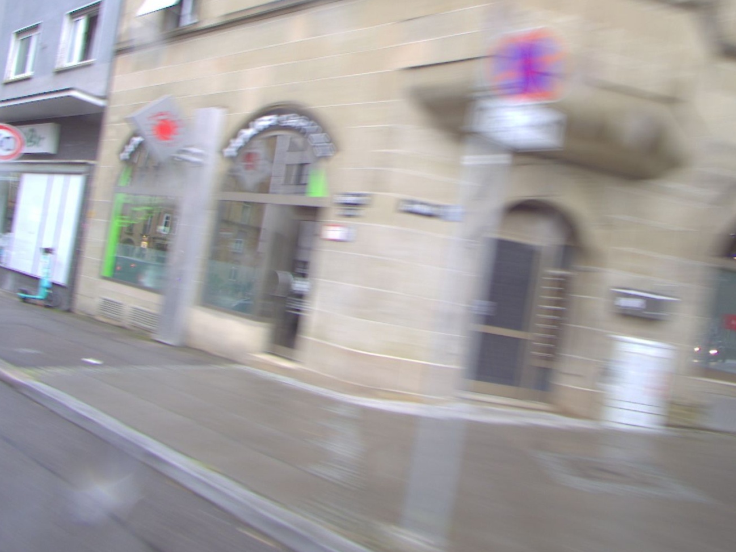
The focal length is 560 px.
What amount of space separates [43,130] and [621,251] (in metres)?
14.2

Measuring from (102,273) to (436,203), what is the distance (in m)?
7.78

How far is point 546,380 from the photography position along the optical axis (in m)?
7.39

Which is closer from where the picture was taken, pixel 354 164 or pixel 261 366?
pixel 354 164

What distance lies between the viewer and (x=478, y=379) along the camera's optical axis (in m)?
7.33

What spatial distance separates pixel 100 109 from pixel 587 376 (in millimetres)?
11347

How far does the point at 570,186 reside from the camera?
701cm

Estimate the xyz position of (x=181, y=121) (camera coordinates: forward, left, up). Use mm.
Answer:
(9429, 2917, 2359)

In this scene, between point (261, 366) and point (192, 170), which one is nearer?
point (261, 366)

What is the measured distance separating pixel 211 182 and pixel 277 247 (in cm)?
182

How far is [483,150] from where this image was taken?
10.5 feet

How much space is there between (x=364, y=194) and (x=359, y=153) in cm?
55

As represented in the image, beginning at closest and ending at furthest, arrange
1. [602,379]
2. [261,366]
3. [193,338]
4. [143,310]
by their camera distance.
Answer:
[602,379]
[261,366]
[193,338]
[143,310]

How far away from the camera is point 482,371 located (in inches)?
288

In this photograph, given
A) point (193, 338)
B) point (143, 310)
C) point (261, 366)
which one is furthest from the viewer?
point (143, 310)

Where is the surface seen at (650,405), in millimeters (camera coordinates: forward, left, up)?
(6612, -3530, -1567)

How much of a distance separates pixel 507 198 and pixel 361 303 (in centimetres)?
222

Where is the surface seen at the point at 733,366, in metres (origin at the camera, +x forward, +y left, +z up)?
(7.21, -5.08, -1.21)

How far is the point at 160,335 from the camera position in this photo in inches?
384

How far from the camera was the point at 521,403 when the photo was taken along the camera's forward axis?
7.17m

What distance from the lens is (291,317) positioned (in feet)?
29.6

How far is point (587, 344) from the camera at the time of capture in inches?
276
